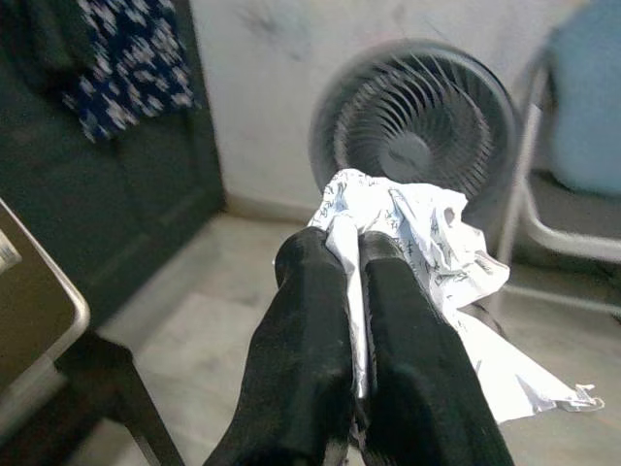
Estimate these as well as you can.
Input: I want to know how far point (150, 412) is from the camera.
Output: 67.0 centimeters
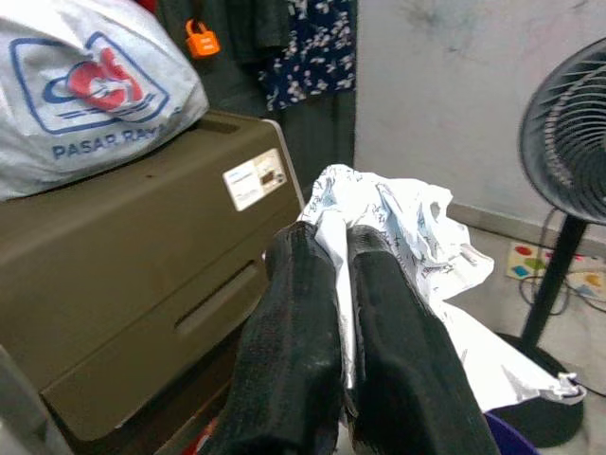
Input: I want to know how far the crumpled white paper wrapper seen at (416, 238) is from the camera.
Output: 10.3 centimeters
